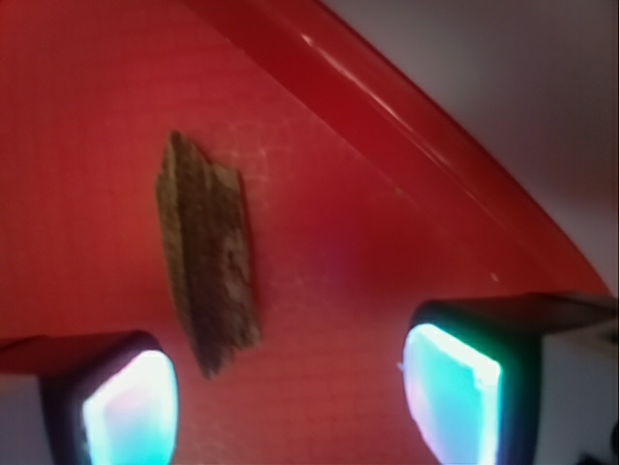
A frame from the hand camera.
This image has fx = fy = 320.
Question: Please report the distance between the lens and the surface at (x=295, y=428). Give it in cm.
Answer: It's about 10.5 cm away.

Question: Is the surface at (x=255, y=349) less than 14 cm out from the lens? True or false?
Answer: True.

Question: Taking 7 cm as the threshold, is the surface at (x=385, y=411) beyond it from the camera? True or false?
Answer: True.

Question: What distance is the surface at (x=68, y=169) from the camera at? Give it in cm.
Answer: It's roughly 9.7 cm from the lens.

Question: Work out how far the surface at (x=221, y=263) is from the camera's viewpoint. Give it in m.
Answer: 0.089 m from the camera.

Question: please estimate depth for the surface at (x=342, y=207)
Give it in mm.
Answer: The depth is 98 mm.

